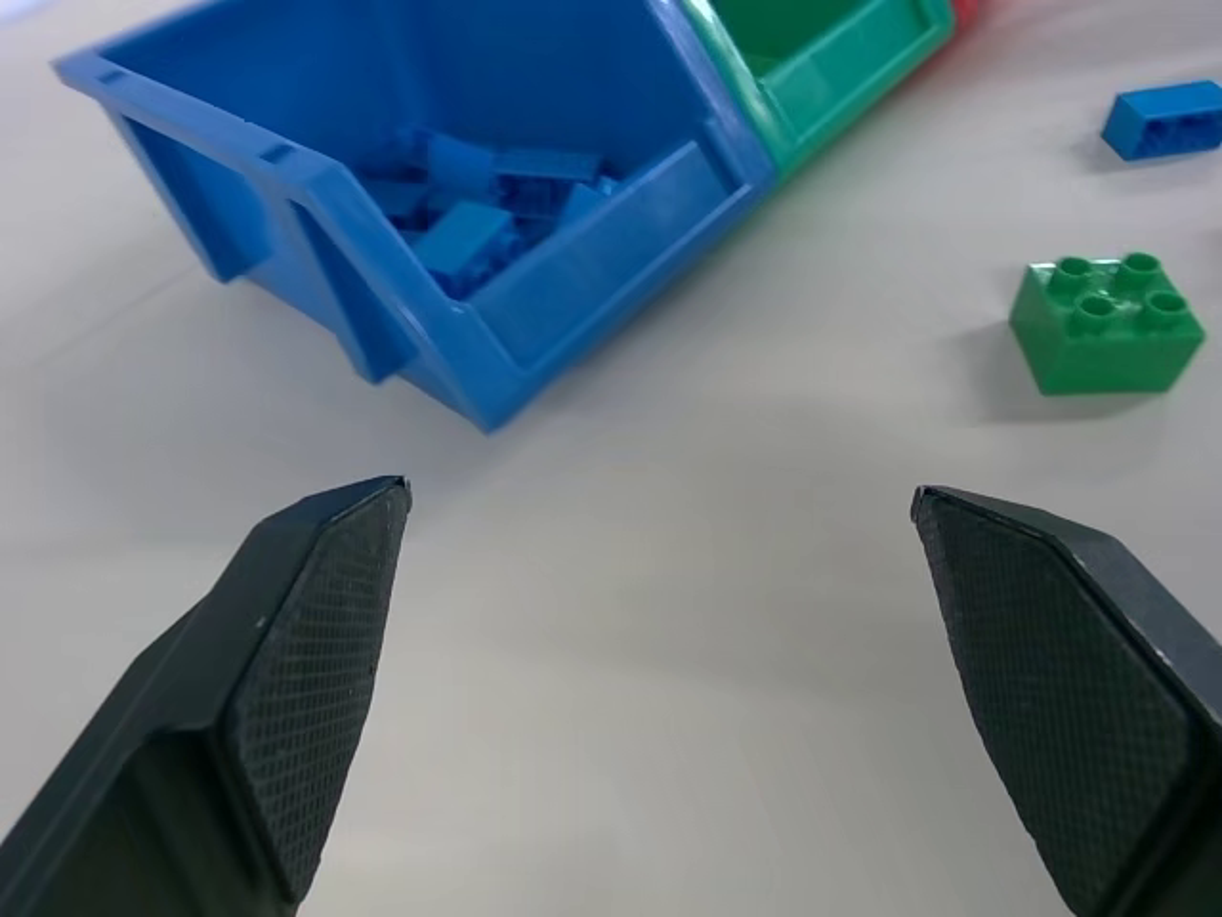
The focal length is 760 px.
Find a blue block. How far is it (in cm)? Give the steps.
Pixel: (1173, 119)
Edges: (1159, 89), (1168, 153)
Apparent size = √((1168 - 1159)² + (153 - 89)²) = 65 px
Physical size ≈ 2.2 cm
Distance = focal length · physical size / apparent size = 760 · 2.2 / 65 = 25.7 cm
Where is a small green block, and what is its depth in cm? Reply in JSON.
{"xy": [1100, 325], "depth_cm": 18.0}
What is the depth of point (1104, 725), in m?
0.065
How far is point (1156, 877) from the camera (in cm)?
6.1
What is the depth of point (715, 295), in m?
0.238
